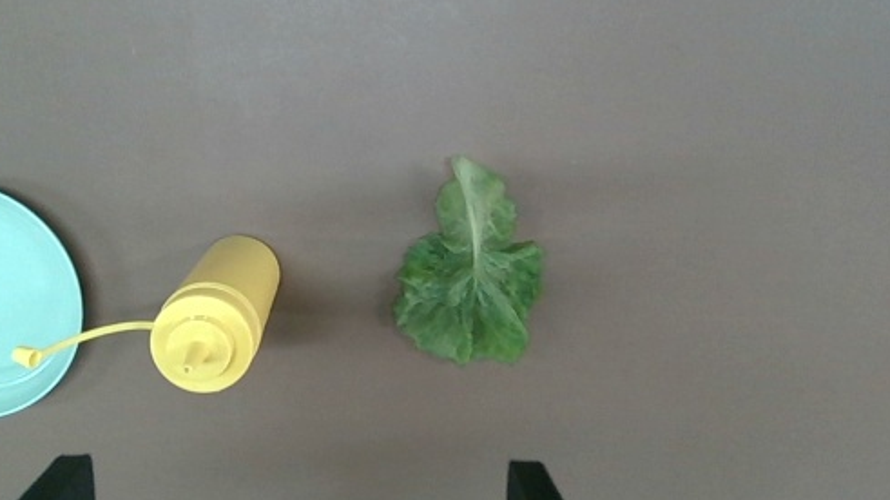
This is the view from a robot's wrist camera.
Query: To widen the gap between the yellow squeeze bottle at [207, 334] and the green lettuce leaf, which way in the picture should the yellow squeeze bottle at [207, 334] be slid, right or left?
A) left
B) right
Result: A)
Query: If this image were shown on a transparent display and viewed from its front, is the green lettuce leaf to the right or left of the yellow squeeze bottle at [207, 334]?
A) right
B) left
Result: A)
